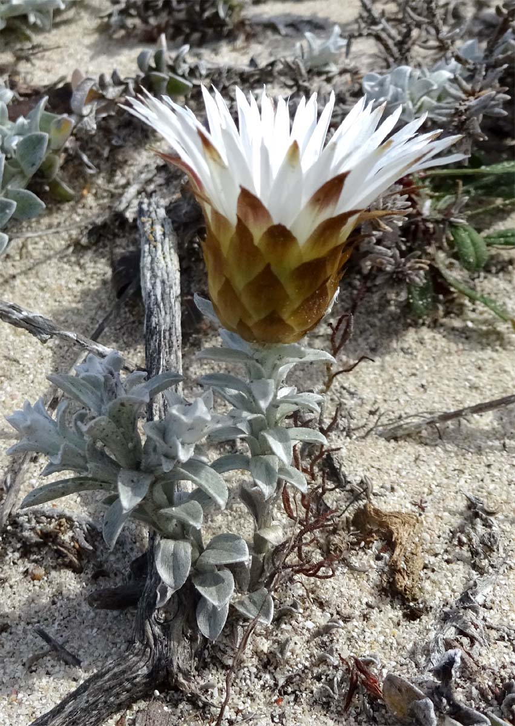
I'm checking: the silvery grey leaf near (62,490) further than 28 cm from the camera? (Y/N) N.
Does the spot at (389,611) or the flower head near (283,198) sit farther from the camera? It would be the spot at (389,611).
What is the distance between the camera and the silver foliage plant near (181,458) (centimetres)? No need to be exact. Close to 14 cm.
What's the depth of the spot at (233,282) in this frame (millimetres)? That's 135 mm.
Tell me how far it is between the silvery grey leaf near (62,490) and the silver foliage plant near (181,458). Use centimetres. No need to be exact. Best guess: 2 cm.
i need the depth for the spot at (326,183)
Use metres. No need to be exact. 0.13 m or so.
